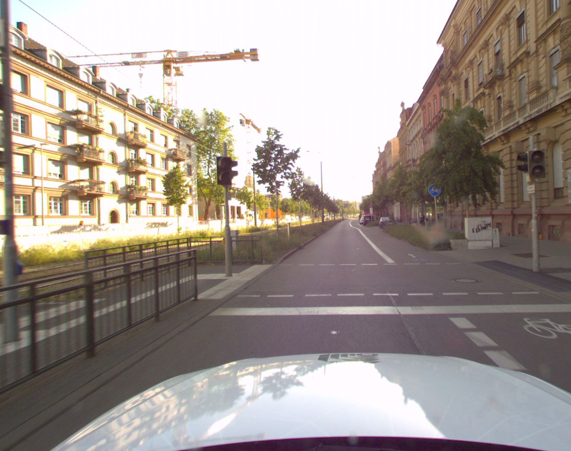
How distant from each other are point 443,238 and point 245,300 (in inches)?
513

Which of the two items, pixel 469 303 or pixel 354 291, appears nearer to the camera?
pixel 469 303

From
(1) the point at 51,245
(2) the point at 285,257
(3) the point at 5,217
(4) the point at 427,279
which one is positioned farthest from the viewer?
(3) the point at 5,217

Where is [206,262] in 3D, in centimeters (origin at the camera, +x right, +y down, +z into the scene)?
(-252, 122, 1293)

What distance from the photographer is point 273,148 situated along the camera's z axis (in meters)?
19.3

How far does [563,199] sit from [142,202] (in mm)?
44776

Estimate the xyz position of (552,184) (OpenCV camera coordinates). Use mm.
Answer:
(13512, -2012, 16559)

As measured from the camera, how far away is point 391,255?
14.5 metres

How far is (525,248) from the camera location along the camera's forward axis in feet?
45.9

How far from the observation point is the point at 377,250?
16985 mm

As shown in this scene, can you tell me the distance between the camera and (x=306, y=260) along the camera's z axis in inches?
538

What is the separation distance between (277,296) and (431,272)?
15.7 feet

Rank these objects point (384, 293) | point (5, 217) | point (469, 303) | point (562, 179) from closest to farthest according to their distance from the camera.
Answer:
1. point (469, 303)
2. point (384, 293)
3. point (562, 179)
4. point (5, 217)

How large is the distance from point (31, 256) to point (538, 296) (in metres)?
17.7

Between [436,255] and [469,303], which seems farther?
[436,255]

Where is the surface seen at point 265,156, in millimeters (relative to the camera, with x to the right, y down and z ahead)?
(-880, -3470, 18967)

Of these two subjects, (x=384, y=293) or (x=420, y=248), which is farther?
(x=420, y=248)

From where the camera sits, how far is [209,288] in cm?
866

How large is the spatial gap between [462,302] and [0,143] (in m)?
33.8

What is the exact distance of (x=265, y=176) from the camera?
19142 millimetres

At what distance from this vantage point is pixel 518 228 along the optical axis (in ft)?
65.3

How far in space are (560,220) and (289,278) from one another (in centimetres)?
1443

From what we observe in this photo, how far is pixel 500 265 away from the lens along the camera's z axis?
1040 centimetres
